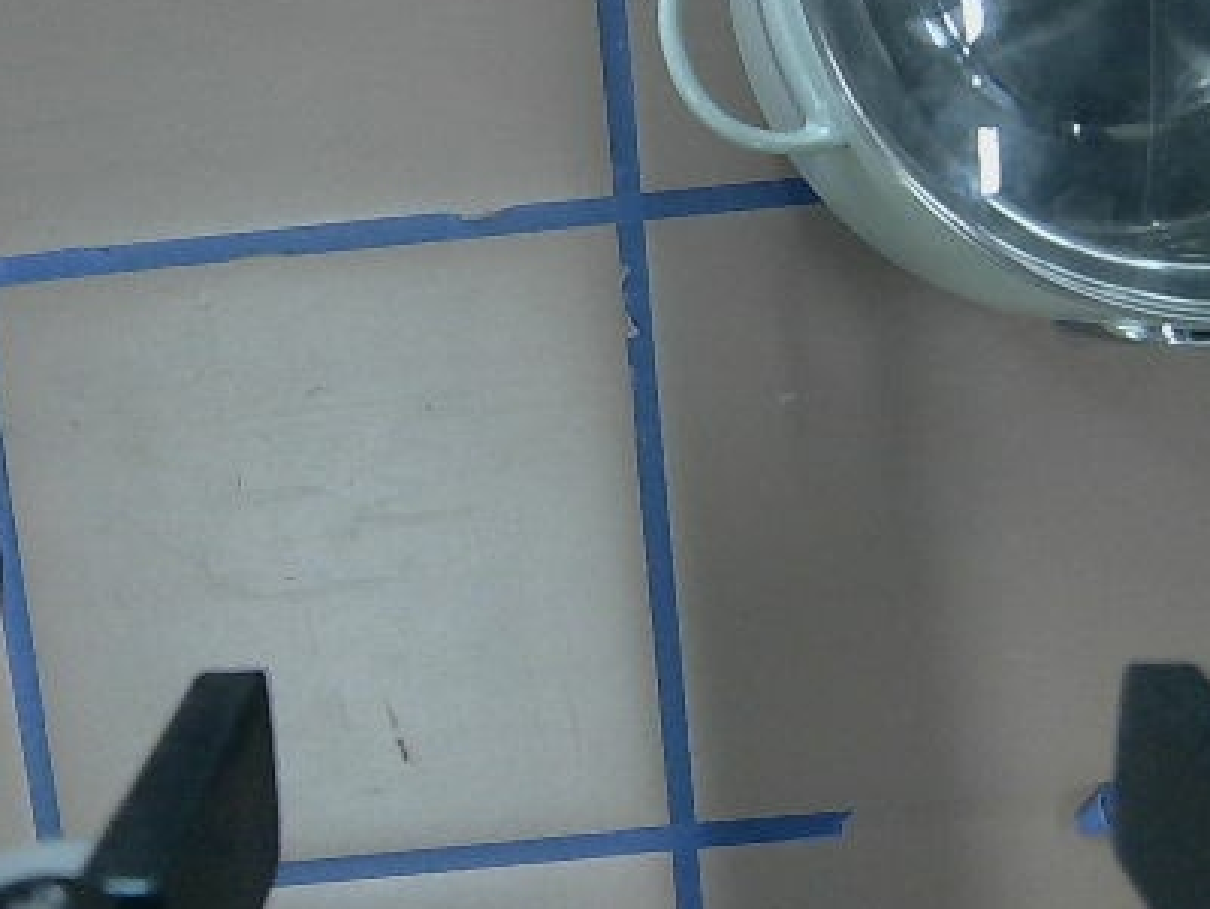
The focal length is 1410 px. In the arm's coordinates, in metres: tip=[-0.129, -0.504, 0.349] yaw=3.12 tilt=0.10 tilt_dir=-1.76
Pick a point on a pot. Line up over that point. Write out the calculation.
Pot: pixel (873, 155)
Spot straight below the gripper: (631, 367)
Error right in the image ~ 0.061 m
Error up in the image ~ 0.068 m
Image right, in the arm's axes = (cos(yaw), sin(yaw)) = (cos(3.12), sin(3.12)) = (-1.000, 0.022)
Image up, in the arm's axes = (-sin(yaw), cos(yaw)) = (-0.022, -1.000)
Move = error right * image right + error up * image up = 0.061 * (-1.000, 0.022) + 0.068 * (-0.022, -1.000) = (-0.062, -0.067) m
Goal = tip + move = (-0.129, -0.504) + (-0.062, -0.067) = (-0.191, -0.571) m
Distance to move = sqrt((-0.062)**2 + (-0.067)**2) = 0.091 m
Lined up to begin with (within 0.02 m)? 0.091 >= 0.02, so no
